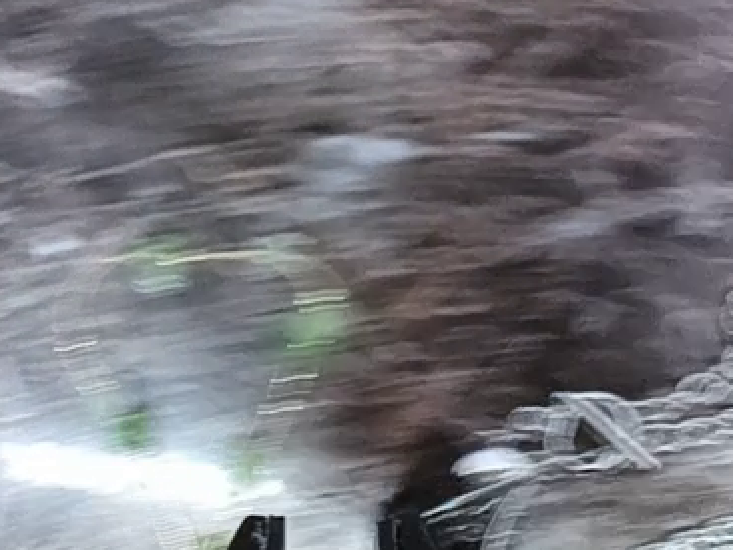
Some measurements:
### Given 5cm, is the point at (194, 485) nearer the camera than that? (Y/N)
N

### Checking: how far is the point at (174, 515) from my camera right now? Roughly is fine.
about 12cm

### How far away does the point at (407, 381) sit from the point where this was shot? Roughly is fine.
about 11cm

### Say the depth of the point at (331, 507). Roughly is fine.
about 12cm

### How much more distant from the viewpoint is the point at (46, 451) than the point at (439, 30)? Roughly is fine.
about 2cm

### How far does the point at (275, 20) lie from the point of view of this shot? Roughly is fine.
about 10cm

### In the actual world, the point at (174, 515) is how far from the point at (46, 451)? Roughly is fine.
about 3cm

